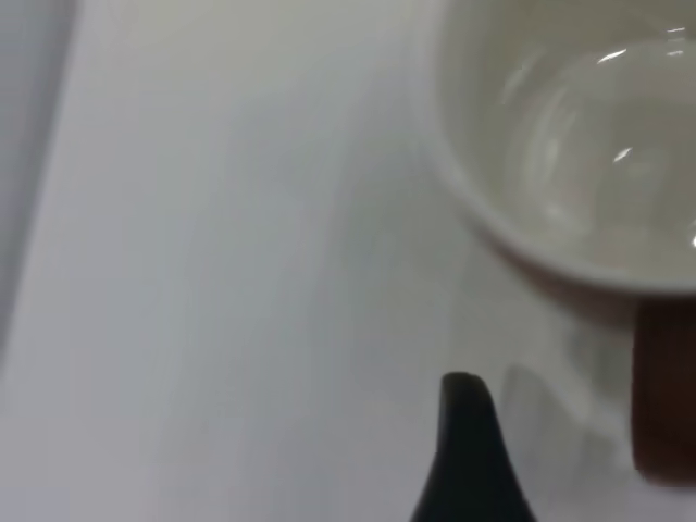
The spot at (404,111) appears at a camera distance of 10 inches.
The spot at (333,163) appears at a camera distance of 10 inches.
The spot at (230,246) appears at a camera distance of 11 inches.
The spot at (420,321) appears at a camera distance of 9 inches.
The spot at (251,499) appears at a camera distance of 10 inches.
